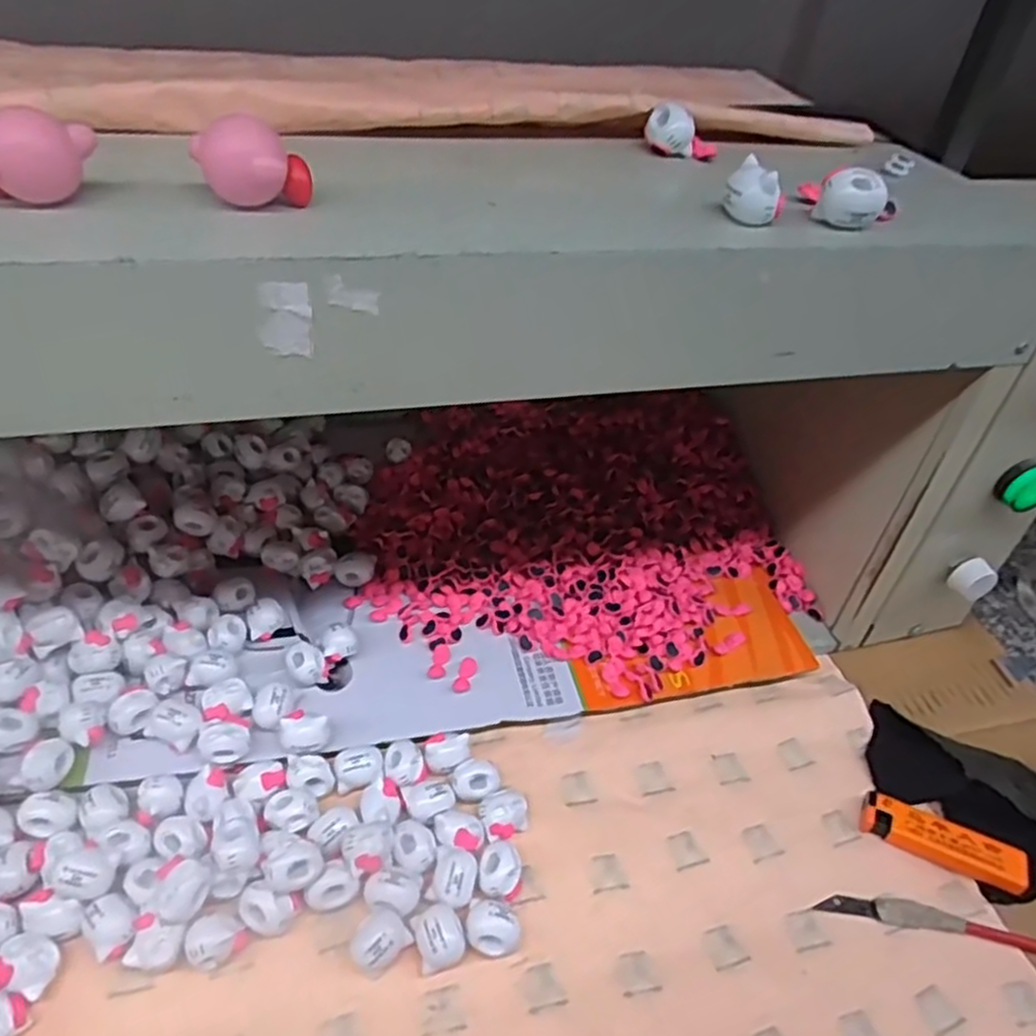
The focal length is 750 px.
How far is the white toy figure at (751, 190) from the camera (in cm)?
29.8
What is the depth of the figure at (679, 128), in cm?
36.9
